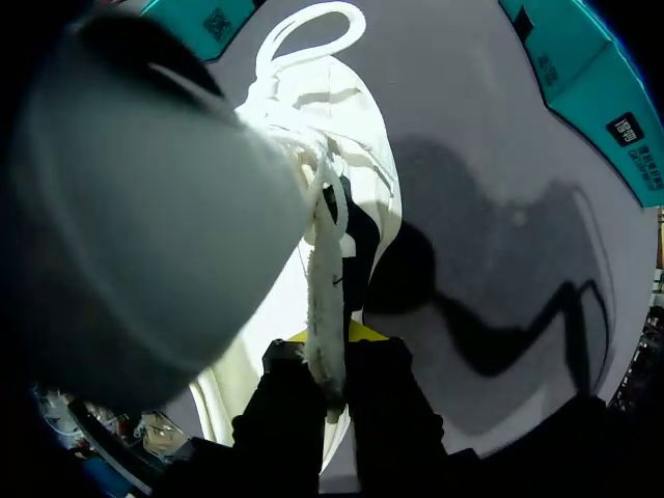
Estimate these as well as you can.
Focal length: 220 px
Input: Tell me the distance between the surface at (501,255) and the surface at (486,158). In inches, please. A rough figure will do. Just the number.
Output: 3
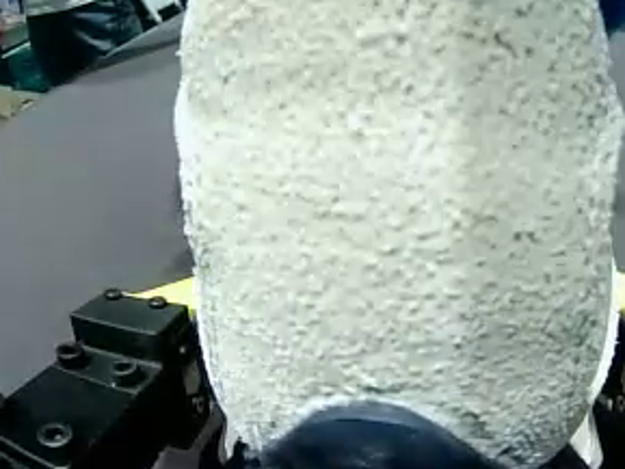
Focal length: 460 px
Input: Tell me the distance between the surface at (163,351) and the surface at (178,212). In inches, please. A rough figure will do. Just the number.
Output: 6
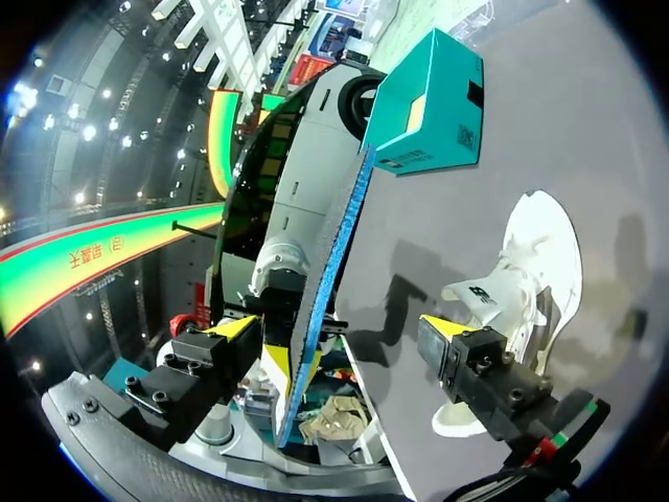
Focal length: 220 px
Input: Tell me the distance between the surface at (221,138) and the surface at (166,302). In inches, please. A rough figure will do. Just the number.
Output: 187
